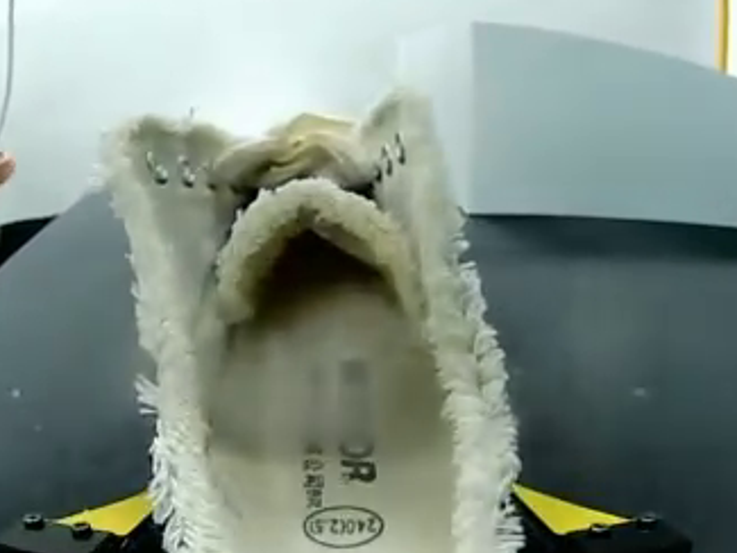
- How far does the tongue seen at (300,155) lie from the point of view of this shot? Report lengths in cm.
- 18.1 centimeters
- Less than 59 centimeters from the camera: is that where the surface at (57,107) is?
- no
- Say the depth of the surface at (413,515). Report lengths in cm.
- 9.4 centimeters
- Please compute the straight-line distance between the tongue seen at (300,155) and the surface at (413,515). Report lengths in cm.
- 13.6 centimeters
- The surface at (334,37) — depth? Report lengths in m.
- 1.334 meters
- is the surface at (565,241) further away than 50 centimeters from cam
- no
